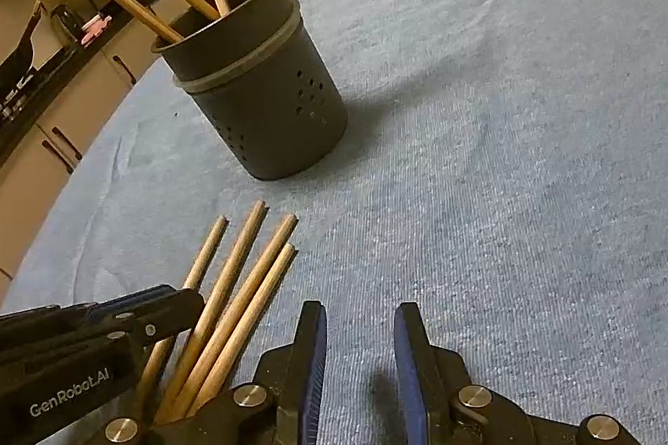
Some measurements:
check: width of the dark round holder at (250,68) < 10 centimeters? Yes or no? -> yes
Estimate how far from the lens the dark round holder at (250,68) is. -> Its depth is about 19.2 centimeters.
